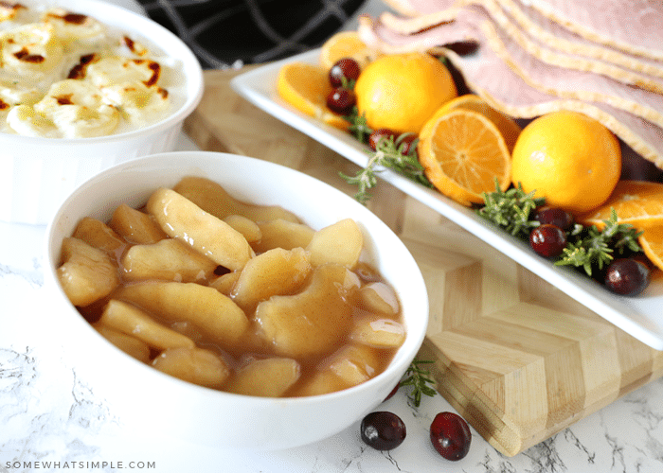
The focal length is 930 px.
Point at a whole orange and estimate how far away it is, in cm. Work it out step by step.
Position in the image: (567, 161)
Edges: (514, 146), (618, 176)
Span in the image = √((618 − 514)² + (176 − 146)²) = 108 px
Actual span ≈ 6.3 cm
Depth = focal length × actual span / span in the image = 930 × 6.3 / 108 = 54.2 cm
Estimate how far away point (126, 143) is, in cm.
49.9
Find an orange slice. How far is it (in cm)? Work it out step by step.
Position in the image: (464, 155)
Edges: (430, 119), (502, 189)
Span in the image = √((502 − 430)² + (189 − 119)²) = 100 px
Actual span ≈ 6.2 cm
Depth = focal length × actual span / span in the image = 930 × 6.2 / 100 = 57.7 cm
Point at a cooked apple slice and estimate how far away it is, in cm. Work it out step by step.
Position in the image: (190, 307)
Edges: (123, 287), (247, 327)
Span in the image = √((247 − 123)² + (327 − 287)²) = 130 px
Actual span ≈ 5.8 cm
Depth = focal length × actual span / span in the image = 930 × 5.8 / 130 = 41.5 cm
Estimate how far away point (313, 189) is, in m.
0.485
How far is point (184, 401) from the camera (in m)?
0.380
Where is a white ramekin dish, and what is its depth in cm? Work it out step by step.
Position in the image: (209, 404)
Edges: (44, 268), (414, 353)
Span in the image = √((414 − 44)² + (353 − 268)²) = 380 px
Actual span ≈ 16.4 cm
Depth = focal length × actual span / span in the image = 930 × 16.4 / 380 = 40.1 cm
